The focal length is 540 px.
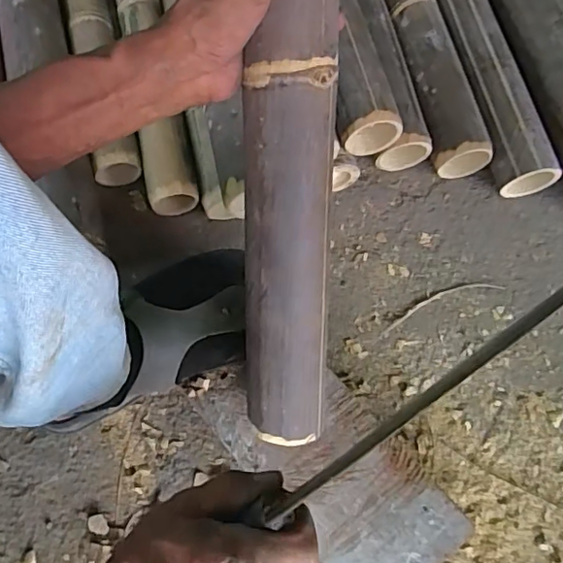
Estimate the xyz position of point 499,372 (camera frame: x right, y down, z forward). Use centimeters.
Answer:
(22.2, 9.2, 59.2)

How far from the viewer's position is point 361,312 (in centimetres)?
60.1

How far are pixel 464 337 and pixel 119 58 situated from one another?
1.472ft

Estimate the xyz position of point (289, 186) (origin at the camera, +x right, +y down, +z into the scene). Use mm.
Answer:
(5, -65, 369)

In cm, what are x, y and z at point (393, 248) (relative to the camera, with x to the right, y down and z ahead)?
(12.5, -3.8, 63.0)

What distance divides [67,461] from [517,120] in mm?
600

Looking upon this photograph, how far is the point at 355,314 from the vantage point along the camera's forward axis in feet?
1.968

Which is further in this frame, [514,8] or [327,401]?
[514,8]

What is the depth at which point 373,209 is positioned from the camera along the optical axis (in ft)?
2.119

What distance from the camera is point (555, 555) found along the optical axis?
0.542 metres

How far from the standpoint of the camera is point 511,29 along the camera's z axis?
2.286ft

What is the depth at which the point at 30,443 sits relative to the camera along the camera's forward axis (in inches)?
21.11

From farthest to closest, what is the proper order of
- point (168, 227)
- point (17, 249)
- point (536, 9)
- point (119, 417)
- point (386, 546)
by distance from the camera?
point (536, 9) > point (168, 227) > point (119, 417) > point (386, 546) > point (17, 249)

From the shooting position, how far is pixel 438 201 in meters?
0.656

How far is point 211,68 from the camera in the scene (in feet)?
1.105

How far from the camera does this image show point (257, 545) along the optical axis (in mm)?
290

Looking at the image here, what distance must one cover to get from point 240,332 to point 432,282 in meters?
0.250

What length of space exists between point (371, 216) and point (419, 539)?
0.332m

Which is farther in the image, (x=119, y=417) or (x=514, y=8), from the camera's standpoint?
(x=514, y=8)

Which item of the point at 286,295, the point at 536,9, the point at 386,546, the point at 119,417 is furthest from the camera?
the point at 536,9

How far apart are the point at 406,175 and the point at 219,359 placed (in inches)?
13.17

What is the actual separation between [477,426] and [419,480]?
0.113 meters

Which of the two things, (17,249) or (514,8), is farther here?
(514,8)
